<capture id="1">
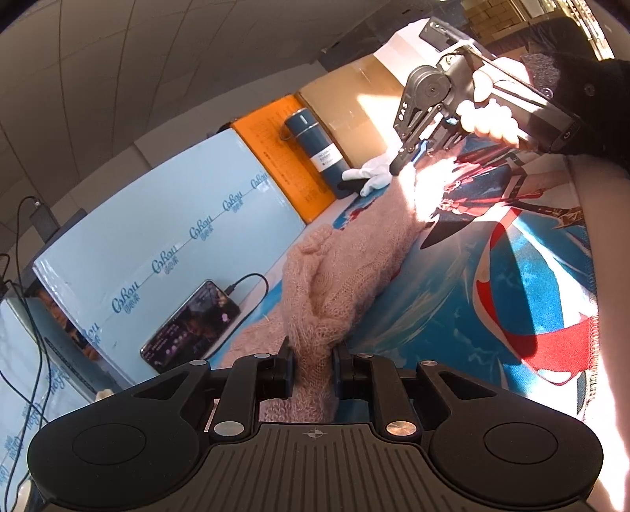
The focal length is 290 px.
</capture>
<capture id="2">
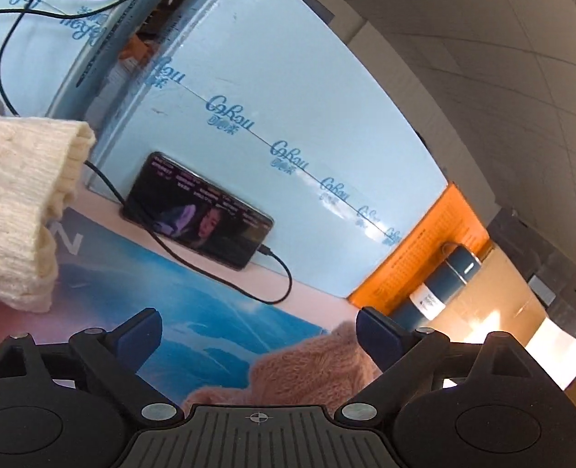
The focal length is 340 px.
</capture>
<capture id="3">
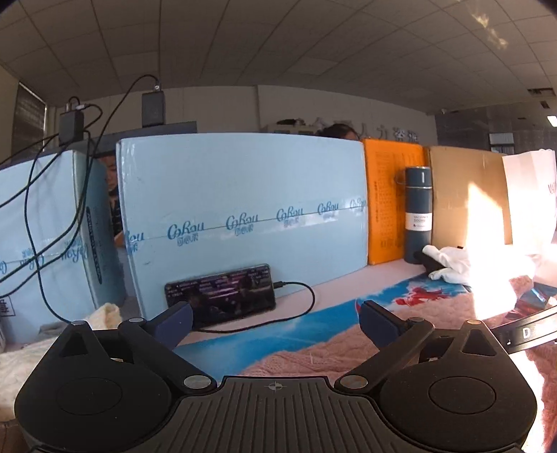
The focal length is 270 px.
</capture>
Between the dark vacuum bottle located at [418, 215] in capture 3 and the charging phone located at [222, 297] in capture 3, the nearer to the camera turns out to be the charging phone.
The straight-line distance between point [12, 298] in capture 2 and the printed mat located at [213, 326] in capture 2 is 17.4 cm.
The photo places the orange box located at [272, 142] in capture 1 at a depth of 60.1 cm.
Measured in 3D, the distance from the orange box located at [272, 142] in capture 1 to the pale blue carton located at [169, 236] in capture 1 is 32.1 cm.
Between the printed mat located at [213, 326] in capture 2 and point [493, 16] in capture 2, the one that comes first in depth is the printed mat located at [213, 326] in capture 2.
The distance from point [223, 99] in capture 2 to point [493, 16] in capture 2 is 269.7 cm.
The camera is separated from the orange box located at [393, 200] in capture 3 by 57.5 cm.
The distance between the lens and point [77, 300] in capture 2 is 18.6 cm.
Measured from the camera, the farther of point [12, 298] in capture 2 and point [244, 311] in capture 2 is point [244, 311] in capture 2.
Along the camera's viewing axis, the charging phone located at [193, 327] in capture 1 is 39.5 cm out.
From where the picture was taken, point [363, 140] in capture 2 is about 40.0 cm away.
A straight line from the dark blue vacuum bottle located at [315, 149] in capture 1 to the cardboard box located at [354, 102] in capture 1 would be 20.4 cm long.
